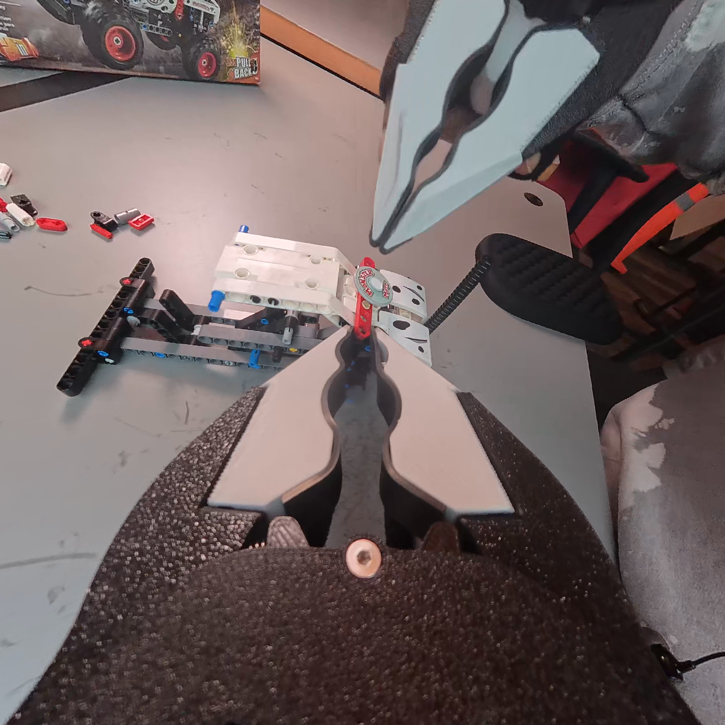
Depth reading at the round grey disc at 372,290, in centimetres? Answer in JSON.

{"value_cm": 15.1}

What is the depth value of the spot at pixel 292,238, in centimetres? Answer in JSON.

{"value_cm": 28.2}

Work out whether the spot at pixel 678,91 or the partly built lego truck at 275,282 is the more distant one. Answer in JSON.

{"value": "spot at pixel 678,91"}

Say whether the spot at pixel 413,311 is located less than 7 cm from the camera that shot this. Answer in JSON.

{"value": false}

Depth to the spot at pixel 303,513, please. Answer in centimetres. Answer in JSON.

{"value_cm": 6.9}

I want the one farther from the camera, the spot at pixel 311,409 or the spot at pixel 348,452. Answer in JSON.

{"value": "spot at pixel 348,452"}

